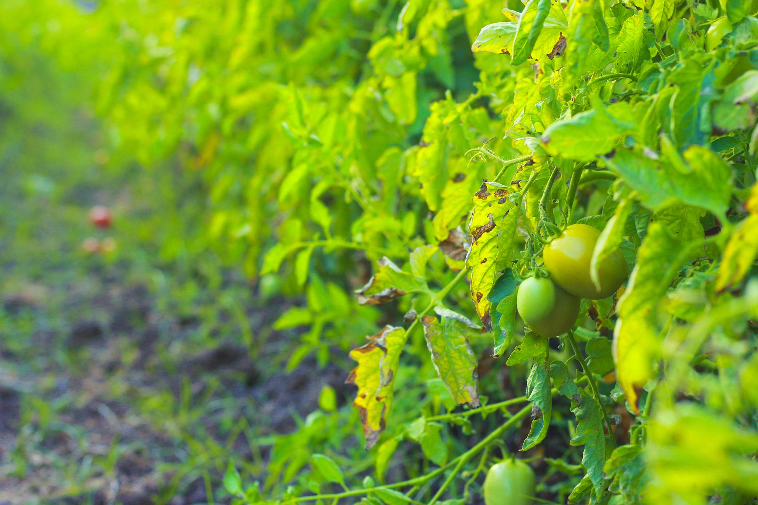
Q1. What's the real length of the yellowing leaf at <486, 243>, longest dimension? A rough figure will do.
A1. approx. 99 millimeters

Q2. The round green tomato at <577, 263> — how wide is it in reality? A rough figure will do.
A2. approx. 53 millimeters

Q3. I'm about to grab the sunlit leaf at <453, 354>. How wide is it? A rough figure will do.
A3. approx. 30 millimeters

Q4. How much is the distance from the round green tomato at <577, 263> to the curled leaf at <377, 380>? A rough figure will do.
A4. approx. 187 millimeters

